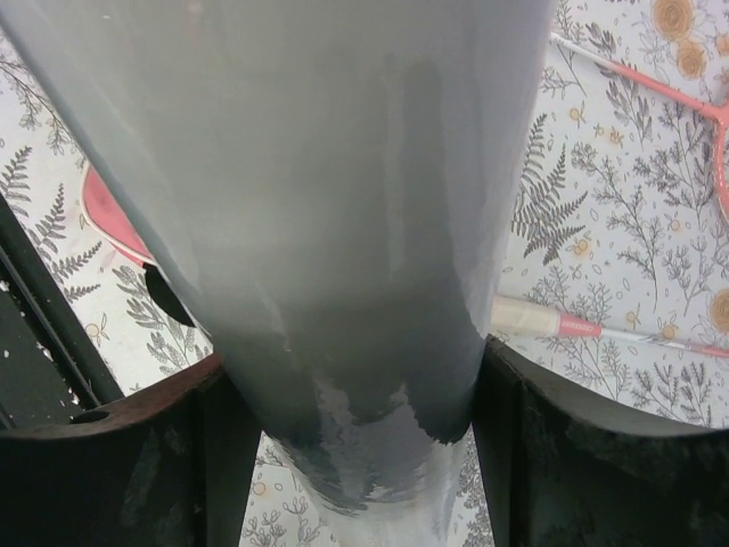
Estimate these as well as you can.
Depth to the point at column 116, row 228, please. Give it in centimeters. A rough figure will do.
Close to 27 centimeters.
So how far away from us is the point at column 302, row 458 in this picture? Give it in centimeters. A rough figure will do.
About 11 centimeters.
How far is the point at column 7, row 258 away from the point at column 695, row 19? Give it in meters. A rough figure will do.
roughly 0.56 meters
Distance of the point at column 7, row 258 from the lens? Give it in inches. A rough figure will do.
11 inches.
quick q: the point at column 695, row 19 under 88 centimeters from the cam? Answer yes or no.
Yes
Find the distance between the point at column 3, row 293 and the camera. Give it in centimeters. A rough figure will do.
The camera is 28 centimeters from the point at column 3, row 293.
